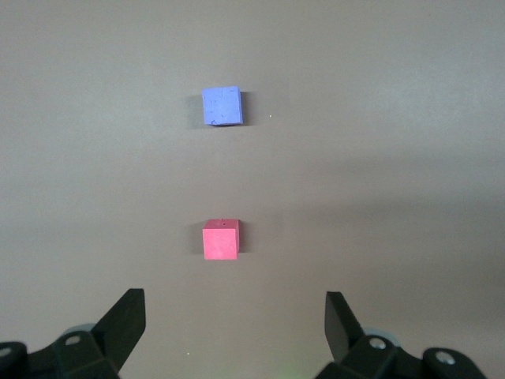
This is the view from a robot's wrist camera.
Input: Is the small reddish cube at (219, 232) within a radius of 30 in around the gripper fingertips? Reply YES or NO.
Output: YES.
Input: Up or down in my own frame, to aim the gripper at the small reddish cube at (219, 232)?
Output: Down.
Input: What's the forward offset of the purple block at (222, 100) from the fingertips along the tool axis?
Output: 36.0 cm.
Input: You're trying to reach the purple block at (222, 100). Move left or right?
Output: Left.
